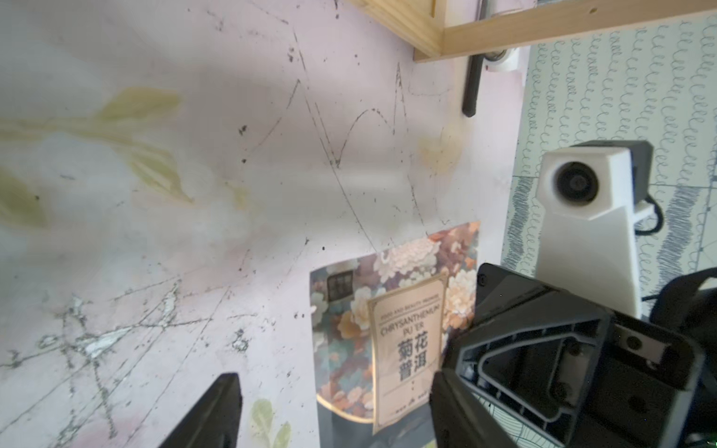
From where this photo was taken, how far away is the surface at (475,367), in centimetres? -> Looks like 14.1 cm.
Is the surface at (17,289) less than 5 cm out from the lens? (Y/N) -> N.
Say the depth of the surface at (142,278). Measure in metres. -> Somewhere near 0.119 m.
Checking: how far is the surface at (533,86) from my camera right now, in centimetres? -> The camera is 65.8 cm from the surface at (533,86).
